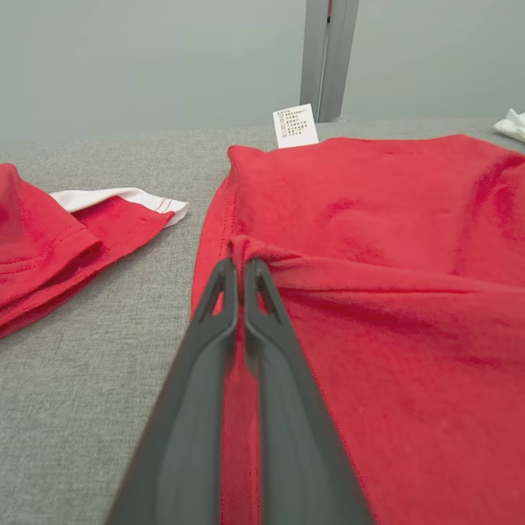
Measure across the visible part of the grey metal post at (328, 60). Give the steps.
True size ≈ 7.3 cm
Edge pixels: (302, 58), (349, 62)
Size in pixels = √((349 - 302)² + (62 - 58)²) = 47 px
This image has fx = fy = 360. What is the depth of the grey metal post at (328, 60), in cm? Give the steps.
Depth = focal length · true size / size in pixels = 360 · 7.3 / 47 = 55.9 cm
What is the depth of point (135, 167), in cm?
26.1
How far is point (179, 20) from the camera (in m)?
0.51
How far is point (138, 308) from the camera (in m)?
0.16
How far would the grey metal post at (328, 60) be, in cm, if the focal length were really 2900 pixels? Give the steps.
Depth = focal length · true size / size in pixels = 2900 · 7.3 / 47 = 450.4 cm
